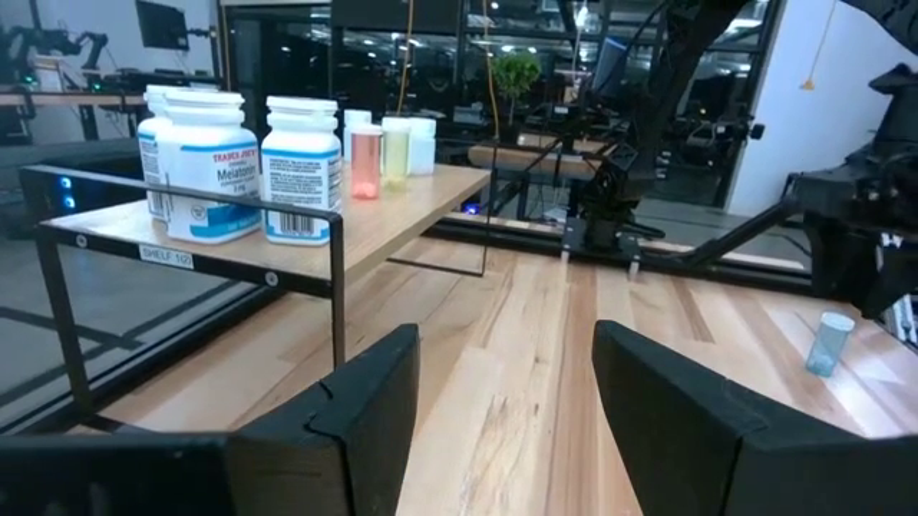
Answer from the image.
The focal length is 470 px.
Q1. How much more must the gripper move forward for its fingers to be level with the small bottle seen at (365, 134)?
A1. Approx. 11.8 inches

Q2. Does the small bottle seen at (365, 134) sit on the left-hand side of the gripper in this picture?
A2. Yes

